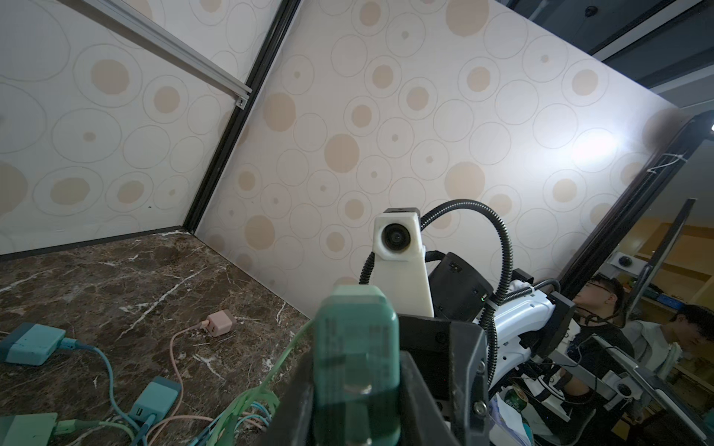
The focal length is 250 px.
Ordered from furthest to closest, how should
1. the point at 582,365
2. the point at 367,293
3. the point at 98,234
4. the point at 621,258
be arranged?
the point at 582,365, the point at 621,258, the point at 98,234, the point at 367,293

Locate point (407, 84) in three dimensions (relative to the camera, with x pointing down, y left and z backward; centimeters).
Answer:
(-35.6, -14.7, -68.3)

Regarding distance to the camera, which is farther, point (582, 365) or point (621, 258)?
point (582, 365)

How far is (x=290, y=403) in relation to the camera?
68 millimetres

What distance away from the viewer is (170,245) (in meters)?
0.66

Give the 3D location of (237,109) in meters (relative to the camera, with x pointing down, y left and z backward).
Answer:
(-0.312, 0.340, -0.731)

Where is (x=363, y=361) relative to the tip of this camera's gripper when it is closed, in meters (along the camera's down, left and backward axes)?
(-0.012, -0.004, 0.019)

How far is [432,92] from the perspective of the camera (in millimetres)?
677

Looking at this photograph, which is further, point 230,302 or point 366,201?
point 366,201

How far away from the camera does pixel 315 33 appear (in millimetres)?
702

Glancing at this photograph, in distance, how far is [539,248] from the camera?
0.69m

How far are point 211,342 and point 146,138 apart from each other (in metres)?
0.44

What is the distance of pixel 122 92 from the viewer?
0.47 m

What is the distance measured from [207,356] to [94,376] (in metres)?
0.15

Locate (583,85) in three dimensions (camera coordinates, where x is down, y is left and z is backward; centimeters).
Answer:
(-32.1, -57.5, -62.2)

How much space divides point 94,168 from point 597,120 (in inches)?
45.27

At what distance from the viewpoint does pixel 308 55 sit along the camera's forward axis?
713 millimetres

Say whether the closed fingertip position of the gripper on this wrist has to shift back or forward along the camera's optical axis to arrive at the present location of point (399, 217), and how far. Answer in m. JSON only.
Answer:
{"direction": "forward", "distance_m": 0.087}

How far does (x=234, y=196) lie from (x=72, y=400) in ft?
1.85

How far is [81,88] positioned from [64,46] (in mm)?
61

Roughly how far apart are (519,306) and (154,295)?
2.195 ft

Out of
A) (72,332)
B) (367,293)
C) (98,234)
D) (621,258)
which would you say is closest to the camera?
(367,293)

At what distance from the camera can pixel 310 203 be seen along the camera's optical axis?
765 mm

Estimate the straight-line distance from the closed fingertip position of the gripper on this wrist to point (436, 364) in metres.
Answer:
0.11

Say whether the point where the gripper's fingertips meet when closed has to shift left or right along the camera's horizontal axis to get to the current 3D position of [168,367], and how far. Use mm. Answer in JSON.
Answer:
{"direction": "left", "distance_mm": 307}

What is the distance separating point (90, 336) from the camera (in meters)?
0.39
